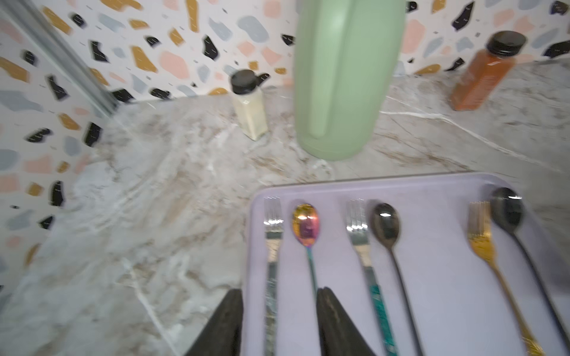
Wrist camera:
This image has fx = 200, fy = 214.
[request] Depth to the surface at (212, 263), please. (Unit: inches) Round it.
[reply] roughly 11 in
[request] Is the surface at (393, 190) located more distant from the camera compared to the surface at (106, 92)? Answer yes or no.
[reply] no
[request] How long would a straight line from the surface at (277, 301) to the surface at (195, 56) be, in inches? Round it.
[reply] roughly 18 in
[request] Give me the range from the camera to the surface at (251, 330). (Unit: inches) Round it.
[reply] roughly 9 in
